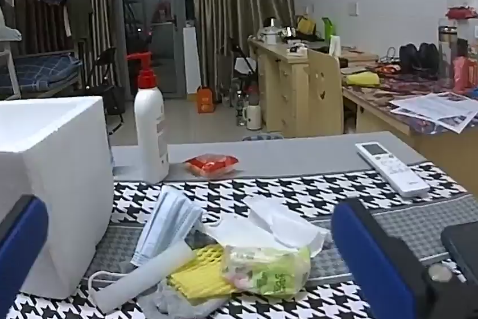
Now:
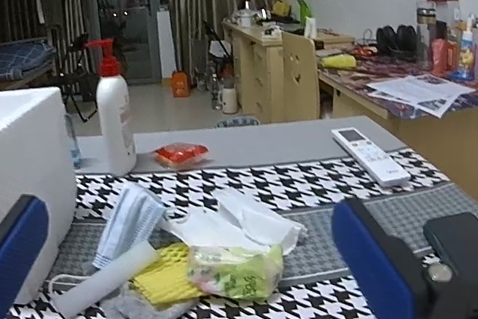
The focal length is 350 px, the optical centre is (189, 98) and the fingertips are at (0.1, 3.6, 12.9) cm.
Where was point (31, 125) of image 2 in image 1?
[76, 131]
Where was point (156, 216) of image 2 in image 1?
[193, 218]
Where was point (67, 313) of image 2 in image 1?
[104, 307]
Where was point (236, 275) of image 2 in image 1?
[268, 273]
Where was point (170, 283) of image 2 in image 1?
[206, 280]
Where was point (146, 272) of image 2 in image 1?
[182, 270]
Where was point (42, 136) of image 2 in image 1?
[86, 142]
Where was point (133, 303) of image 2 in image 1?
[171, 298]
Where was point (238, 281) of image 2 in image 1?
[269, 278]
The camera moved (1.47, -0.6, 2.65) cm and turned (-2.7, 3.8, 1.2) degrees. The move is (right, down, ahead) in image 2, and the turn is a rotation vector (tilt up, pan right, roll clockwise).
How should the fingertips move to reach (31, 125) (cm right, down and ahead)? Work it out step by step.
In image 1: (76, 131)
Lens distortion: too large to triangulate
Depth: about 30.3 cm
Right of the camera: about -14.8 cm
Down from the camera: about 2.5 cm
From the fingertips = (right, down, depth) - fingertips = (-14.8, 2.5, 30.3) - (0.1, 3.6, 12.9) = (-14.9, -1.1, 17.4) cm
Between the fingers? no
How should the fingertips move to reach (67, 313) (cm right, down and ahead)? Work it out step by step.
In image 1: (104, 307)
Lens distortion: too large to triangulate
Depth: about 24.6 cm
Right of the camera: about -10.5 cm
Down from the camera: about 18.4 cm
From the fingertips = (right, down, depth) - fingertips = (-10.5, 18.4, 24.6) - (0.1, 3.6, 12.9) = (-10.6, 14.8, 11.7) cm
Between the fingers? no
